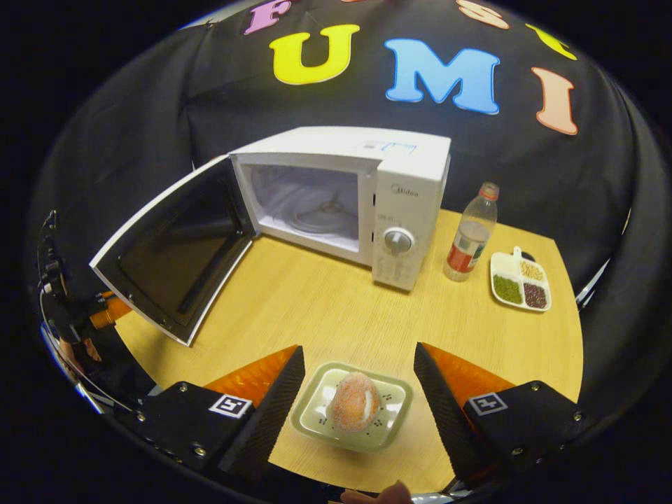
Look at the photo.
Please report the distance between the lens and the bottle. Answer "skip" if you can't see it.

32.5 cm

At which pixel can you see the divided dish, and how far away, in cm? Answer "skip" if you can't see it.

(518, 281), 35.4 cm

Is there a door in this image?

yes

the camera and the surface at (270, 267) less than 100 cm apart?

yes

